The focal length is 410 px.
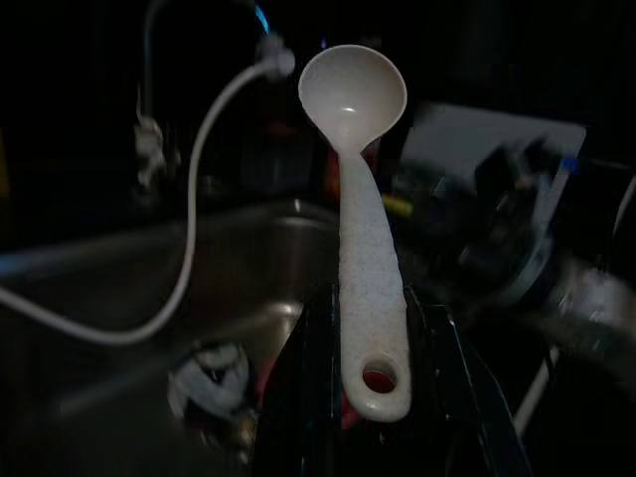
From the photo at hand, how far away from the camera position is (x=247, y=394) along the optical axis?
0.532 meters

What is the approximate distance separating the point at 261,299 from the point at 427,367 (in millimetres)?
647

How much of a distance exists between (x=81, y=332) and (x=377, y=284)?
44.8 cm

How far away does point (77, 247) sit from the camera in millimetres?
465

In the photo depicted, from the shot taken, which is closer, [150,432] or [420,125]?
[150,432]

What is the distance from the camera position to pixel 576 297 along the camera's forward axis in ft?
0.760

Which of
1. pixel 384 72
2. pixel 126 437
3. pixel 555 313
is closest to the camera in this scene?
pixel 384 72

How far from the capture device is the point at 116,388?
0.524 m

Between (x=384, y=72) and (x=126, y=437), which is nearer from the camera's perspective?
(x=384, y=72)

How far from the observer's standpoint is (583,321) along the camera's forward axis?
234 mm

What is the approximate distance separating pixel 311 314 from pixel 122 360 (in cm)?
53.8

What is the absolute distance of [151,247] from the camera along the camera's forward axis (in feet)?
1.711

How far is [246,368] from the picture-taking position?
0.545 meters

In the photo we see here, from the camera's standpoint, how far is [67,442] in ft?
1.482

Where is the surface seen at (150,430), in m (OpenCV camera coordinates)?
(-0.209, 0.240, 0.491)

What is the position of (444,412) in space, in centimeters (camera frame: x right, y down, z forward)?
(2.0, 2.9, 6.5)

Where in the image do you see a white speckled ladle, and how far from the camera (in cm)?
(369, 258), 10.6 cm

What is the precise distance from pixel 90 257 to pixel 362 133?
0.415 metres
